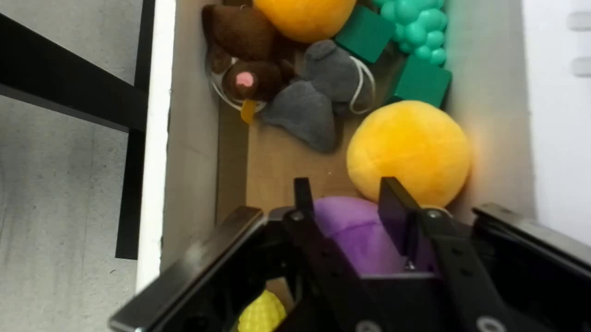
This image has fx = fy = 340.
Guess how far the spot at column 388, row 211 is from the lens. Answer: Approximately 6.3 inches.
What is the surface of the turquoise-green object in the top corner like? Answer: Bumpy, with rounded lumps
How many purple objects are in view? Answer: One
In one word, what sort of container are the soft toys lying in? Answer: Box
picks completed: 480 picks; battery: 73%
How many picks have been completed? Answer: 480 picks
